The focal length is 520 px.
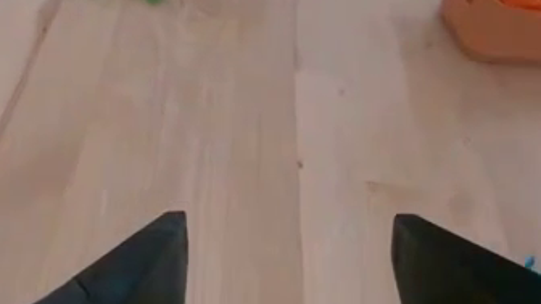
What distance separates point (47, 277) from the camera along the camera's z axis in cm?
26.3

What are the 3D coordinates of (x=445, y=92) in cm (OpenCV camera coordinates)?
(14.2, -4.9, 43.1)

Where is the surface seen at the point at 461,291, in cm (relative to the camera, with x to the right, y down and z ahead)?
(2.9, 2.1, 8.0)

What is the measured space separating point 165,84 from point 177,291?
11.26 inches

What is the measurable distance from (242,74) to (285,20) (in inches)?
3.34

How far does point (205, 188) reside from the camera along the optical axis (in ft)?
1.048

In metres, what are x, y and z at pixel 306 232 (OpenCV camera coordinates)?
(0.021, 0.048, 0.316)

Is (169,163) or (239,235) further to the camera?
(169,163)

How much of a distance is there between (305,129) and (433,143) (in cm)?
9.8

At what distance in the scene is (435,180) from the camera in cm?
36.7

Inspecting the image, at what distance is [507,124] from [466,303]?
0.381 m

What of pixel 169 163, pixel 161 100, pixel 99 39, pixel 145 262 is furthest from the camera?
pixel 99 39

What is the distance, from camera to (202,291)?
0.911ft

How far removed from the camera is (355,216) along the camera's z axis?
33.2 cm

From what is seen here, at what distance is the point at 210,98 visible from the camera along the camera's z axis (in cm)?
36.7

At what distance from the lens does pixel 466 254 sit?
88 millimetres

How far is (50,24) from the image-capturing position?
0.377 meters

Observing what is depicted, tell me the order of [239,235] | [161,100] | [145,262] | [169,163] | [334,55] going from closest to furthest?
[145,262] → [239,235] → [169,163] → [161,100] → [334,55]

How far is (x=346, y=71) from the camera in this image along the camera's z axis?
1.378 feet

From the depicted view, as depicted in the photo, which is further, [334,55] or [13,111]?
[334,55]

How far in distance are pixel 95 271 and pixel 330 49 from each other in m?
0.380

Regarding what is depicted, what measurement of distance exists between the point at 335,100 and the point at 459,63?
0.138m

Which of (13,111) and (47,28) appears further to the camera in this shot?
(47,28)
